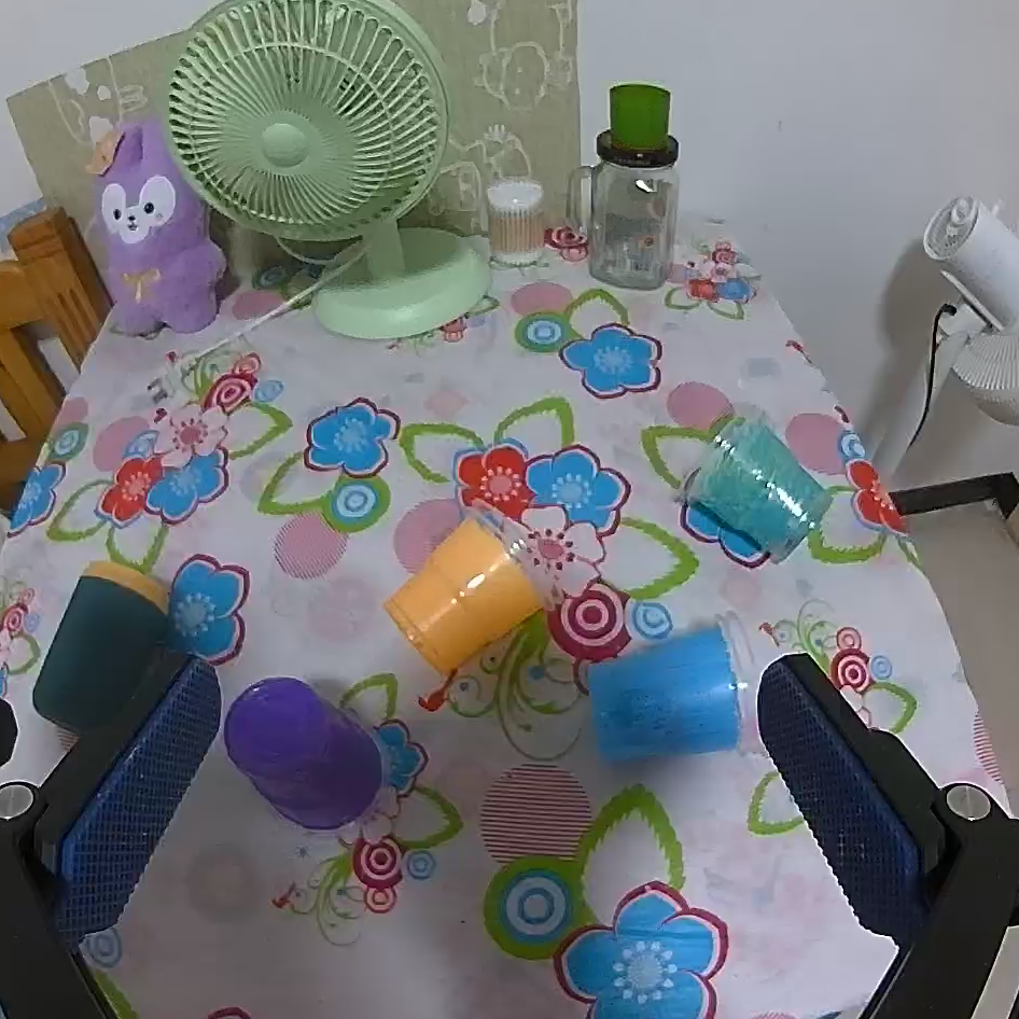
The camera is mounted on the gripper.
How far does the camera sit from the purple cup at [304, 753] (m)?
approx. 0.274 meters
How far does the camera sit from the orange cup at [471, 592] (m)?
approx. 0.349 meters
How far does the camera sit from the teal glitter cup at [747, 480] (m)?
approx. 0.383 meters
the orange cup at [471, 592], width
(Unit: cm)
approx. 7.9 centimeters
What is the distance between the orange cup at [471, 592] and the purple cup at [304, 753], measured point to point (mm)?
approx. 123 millimeters
